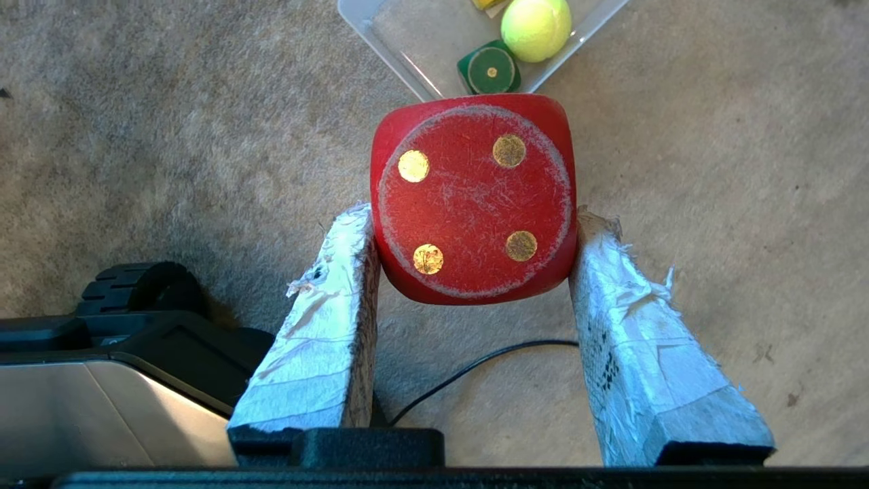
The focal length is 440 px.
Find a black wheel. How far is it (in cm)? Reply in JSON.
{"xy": [134, 287], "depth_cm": 42.7}
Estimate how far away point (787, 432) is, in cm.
59.1
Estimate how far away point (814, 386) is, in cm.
57.1
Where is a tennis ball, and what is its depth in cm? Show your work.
Position in the image: (535, 22)
Opposite edges: (501, 31), (570, 31)
Size in pixels = 570 − 501 = 69 px
True size ≈ 6.4 cm
Depth = focal length × true size ÷ size in pixels = 440 × 6.4 ÷ 69 = 40.8 cm
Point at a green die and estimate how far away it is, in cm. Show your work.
Position in the image: (487, 66)
Opposite edges: (466, 84), (514, 60)
Size in pixels = √((514 − 466)² + (84 − 60)²) = 54 px
True size ≈ 5.1 cm
Depth = focal length × true size ÷ size in pixels = 440 × 5.1 ÷ 54 = 41.6 cm
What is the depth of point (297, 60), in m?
0.46
